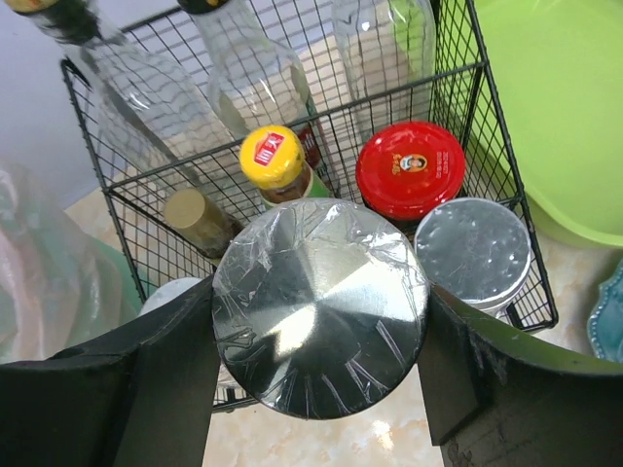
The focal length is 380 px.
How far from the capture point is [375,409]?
0.343m

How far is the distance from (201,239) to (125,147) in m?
0.075

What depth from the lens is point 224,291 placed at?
0.392 feet

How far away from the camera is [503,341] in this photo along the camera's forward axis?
8.1 cm

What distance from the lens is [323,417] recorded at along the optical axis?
0.368ft

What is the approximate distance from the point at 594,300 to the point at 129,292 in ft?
1.328

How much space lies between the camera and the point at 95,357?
2.75 inches

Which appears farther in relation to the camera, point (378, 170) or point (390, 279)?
point (378, 170)

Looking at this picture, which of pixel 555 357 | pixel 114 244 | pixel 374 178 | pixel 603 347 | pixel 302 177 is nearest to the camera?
pixel 555 357

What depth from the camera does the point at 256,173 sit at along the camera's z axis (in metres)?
0.191

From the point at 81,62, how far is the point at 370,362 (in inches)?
8.16

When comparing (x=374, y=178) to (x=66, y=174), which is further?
(x=66, y=174)

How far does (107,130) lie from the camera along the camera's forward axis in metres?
0.231

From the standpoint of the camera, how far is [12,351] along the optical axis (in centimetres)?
18.5

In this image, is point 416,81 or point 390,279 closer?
point 390,279

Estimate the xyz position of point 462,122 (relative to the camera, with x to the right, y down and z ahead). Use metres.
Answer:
(0.108, -0.083, 0.280)

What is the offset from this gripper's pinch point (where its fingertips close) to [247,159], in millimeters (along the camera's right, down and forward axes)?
(-36, -57, 45)

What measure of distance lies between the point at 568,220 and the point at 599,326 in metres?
0.097

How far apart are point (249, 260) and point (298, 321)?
0.025 metres

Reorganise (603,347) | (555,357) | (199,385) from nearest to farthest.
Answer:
(555,357) → (199,385) → (603,347)

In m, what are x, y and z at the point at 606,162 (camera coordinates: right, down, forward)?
(0.286, -0.070, 0.370)

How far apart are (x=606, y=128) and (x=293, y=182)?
14.38 inches

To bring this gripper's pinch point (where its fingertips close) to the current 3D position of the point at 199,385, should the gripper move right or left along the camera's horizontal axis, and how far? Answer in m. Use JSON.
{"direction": "left", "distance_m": 0.035}

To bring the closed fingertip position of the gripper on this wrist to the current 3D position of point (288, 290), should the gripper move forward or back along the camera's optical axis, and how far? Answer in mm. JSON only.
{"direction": "back", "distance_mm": 34}

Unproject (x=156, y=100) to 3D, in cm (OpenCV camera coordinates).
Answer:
(-9.8, -8.1, 23.0)

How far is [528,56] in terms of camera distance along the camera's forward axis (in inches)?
17.06

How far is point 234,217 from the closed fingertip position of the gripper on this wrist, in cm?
14.5
